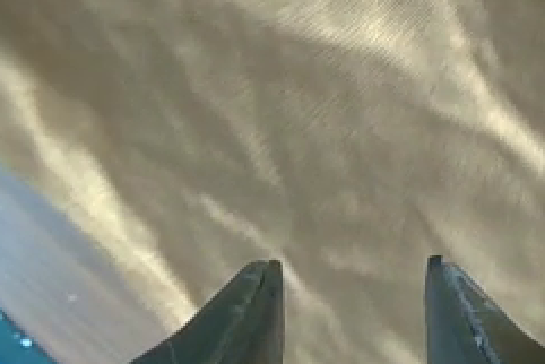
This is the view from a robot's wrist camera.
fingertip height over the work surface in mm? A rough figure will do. 53 millimetres
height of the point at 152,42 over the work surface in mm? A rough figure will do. 0 millimetres
